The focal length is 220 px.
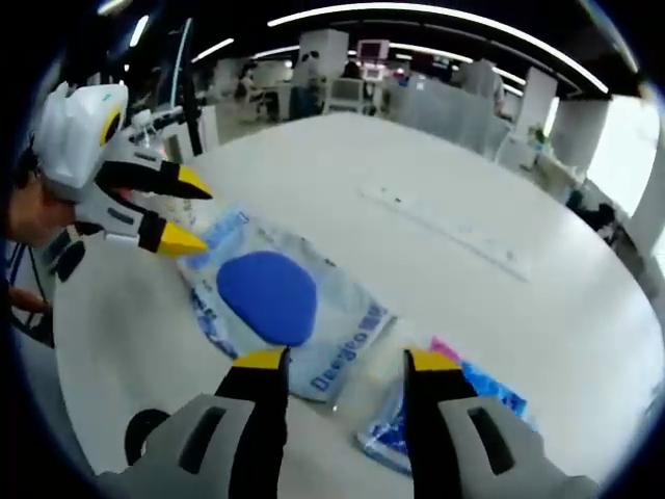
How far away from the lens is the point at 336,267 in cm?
21.1

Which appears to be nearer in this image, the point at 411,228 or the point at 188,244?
the point at 188,244

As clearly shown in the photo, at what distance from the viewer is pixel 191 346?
0.15m

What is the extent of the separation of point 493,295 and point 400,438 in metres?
0.19

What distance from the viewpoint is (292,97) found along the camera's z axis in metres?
2.79

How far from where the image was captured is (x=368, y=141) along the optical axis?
1.734 feet

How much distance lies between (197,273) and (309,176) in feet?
0.81

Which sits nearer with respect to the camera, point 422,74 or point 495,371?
point 495,371

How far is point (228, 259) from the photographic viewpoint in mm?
208

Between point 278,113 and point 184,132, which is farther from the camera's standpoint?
point 278,113

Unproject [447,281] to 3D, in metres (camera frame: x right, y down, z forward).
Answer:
(0.117, 0.032, 0.224)

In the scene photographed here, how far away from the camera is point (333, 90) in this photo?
2.20 m

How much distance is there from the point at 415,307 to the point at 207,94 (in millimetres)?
5699

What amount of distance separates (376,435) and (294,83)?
12.739ft

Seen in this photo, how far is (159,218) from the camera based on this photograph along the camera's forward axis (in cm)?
13.3

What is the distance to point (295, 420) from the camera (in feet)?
0.41

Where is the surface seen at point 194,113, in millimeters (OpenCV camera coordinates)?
(-440, -415, 448)
